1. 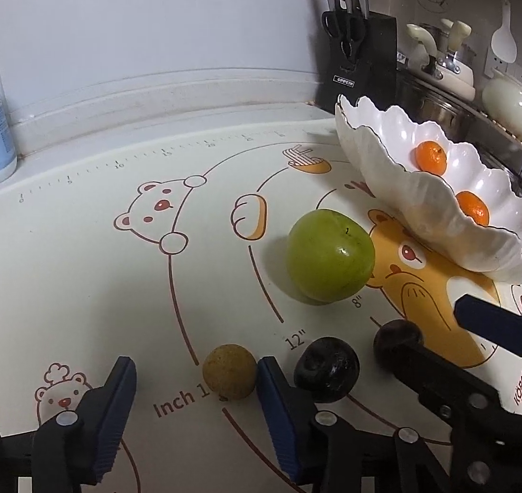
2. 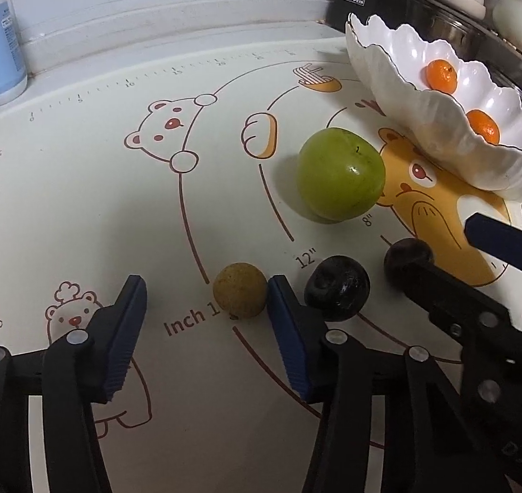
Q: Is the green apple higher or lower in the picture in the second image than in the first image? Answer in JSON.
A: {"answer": "higher"}
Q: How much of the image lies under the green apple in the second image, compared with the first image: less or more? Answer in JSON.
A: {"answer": "more"}
